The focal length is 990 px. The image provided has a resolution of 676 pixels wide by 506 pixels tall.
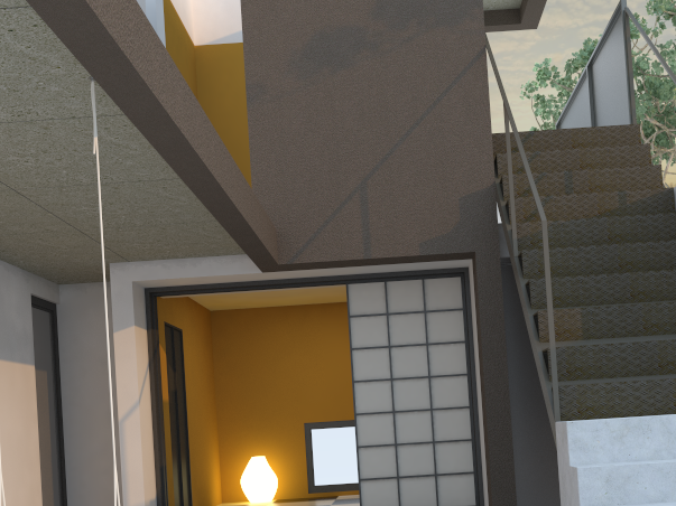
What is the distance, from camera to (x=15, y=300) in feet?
24.3

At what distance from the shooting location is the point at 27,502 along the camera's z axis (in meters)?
7.18

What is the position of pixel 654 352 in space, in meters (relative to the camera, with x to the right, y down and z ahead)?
(1.71, 0.53, 5.25)

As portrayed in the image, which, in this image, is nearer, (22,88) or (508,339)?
(22,88)

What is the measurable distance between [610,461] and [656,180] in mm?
2896

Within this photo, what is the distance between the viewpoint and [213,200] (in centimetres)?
523

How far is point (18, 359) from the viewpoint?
24.1 feet

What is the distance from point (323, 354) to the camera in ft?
34.6

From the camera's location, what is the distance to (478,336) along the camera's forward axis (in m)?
7.27

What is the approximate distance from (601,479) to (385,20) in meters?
4.17

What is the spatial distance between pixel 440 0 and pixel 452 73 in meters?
0.54

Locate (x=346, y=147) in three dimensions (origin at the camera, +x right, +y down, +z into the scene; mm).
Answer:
(69, -749, 7324)

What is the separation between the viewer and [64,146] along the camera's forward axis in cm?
468

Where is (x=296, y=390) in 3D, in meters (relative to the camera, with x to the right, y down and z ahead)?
(-0.45, 1.46, 10.50)

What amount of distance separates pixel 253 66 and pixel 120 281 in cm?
186

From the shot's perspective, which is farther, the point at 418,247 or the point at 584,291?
the point at 418,247

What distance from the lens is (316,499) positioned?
32.4ft

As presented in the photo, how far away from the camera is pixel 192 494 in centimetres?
892

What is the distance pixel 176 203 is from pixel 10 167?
110 centimetres

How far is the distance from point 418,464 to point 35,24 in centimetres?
514

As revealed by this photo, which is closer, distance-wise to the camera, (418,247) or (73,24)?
(73,24)

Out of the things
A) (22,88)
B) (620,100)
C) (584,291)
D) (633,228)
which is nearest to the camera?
(22,88)

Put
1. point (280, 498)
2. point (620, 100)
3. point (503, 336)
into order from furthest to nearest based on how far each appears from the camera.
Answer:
point (280, 498), point (620, 100), point (503, 336)
